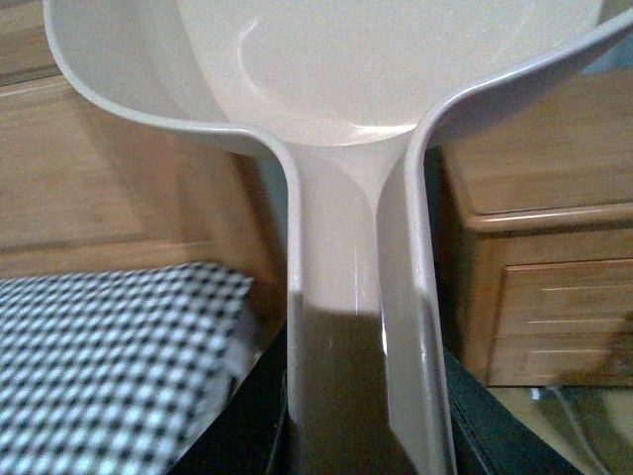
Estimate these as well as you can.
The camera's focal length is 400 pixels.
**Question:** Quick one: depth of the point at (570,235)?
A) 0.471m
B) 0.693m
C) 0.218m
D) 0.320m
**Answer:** A) 0.471m

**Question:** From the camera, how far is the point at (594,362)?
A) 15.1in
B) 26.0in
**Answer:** B) 26.0in

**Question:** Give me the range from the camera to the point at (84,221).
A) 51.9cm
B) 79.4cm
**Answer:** A) 51.9cm

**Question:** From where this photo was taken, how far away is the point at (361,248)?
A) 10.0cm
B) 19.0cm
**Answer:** A) 10.0cm

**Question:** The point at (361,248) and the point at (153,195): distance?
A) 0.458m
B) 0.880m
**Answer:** A) 0.458m

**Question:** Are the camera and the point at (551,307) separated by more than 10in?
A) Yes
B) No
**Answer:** A) Yes

